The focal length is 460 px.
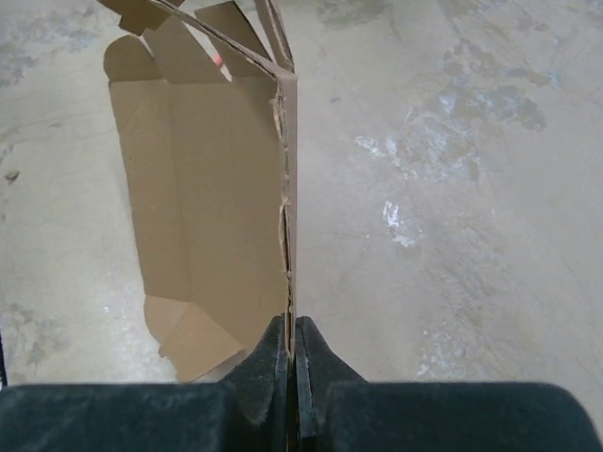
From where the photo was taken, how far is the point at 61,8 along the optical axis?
0.592 meters

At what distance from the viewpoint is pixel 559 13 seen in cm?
47.1

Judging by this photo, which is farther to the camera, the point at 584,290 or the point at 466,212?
the point at 466,212

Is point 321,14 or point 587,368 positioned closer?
point 587,368

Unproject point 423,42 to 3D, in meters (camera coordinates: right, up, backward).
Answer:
(0.128, 0.192, -0.478)

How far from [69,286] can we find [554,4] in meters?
0.559

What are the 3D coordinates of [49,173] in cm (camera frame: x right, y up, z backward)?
(-26.3, 5.5, -47.0)

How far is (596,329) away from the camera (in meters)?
0.332

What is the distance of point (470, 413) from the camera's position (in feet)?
0.109

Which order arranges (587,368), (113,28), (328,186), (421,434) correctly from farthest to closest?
(113,28), (328,186), (587,368), (421,434)

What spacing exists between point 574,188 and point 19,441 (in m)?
0.434

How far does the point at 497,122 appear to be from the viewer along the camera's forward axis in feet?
1.383

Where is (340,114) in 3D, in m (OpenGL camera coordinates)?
(0.039, 0.110, -0.451)

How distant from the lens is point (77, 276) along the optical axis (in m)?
0.412

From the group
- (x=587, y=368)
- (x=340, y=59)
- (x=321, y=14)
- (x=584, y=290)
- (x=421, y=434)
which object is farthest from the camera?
(x=321, y=14)

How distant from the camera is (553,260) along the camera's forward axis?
0.359m

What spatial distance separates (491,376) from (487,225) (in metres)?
0.122

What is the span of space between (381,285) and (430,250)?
5.1 centimetres

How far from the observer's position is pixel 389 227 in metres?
0.391

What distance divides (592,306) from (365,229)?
18.1 cm

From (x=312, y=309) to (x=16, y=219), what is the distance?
1.031ft

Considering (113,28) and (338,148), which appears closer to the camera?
(338,148)

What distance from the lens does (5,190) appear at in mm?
468
